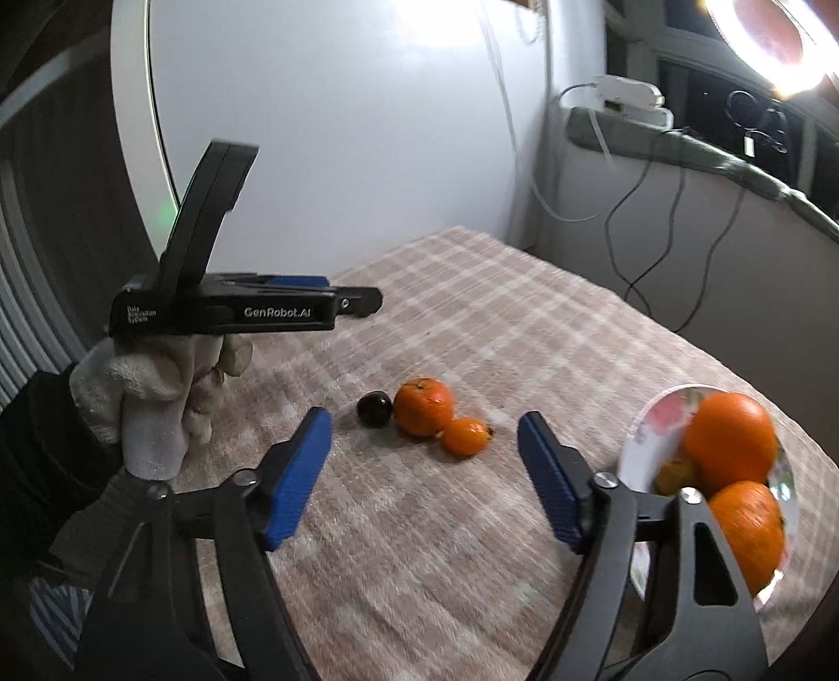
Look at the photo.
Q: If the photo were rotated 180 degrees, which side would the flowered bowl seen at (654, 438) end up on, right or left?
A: Left
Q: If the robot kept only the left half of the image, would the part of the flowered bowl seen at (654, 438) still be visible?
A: No
